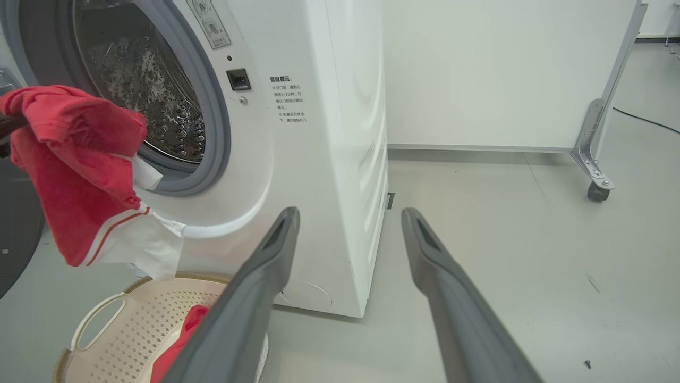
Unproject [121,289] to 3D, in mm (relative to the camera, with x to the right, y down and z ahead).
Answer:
(-559, 214, 676)

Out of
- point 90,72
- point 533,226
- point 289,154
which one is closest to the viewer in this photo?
point 289,154

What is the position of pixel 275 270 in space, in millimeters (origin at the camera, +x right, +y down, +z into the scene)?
(-18, 20, 83)

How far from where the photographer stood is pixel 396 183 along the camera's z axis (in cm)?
91.0

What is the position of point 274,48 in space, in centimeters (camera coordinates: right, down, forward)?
(-5.3, -14.7, 23.4)

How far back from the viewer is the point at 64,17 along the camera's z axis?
0.341m

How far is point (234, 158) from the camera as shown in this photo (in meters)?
0.353

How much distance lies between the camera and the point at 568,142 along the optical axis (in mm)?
780

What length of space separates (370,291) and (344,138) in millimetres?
391

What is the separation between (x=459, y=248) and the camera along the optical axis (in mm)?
649

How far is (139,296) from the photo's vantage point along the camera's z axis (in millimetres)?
513

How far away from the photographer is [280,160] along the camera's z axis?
0.309m

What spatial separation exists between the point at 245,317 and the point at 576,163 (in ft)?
3.537

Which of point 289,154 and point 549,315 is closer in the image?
point 289,154

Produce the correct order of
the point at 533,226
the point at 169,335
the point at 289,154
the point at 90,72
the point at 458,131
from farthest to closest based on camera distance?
the point at 458,131 > the point at 533,226 > the point at 169,335 > the point at 90,72 > the point at 289,154

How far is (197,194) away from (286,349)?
0.344m

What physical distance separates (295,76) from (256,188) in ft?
0.566

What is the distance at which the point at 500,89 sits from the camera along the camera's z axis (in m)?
0.746

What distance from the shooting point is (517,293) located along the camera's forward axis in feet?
1.739

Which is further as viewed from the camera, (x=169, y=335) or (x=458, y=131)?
(x=458, y=131)

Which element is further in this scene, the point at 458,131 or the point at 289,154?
the point at 458,131

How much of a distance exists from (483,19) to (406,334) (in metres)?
0.807

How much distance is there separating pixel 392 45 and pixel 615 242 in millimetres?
783
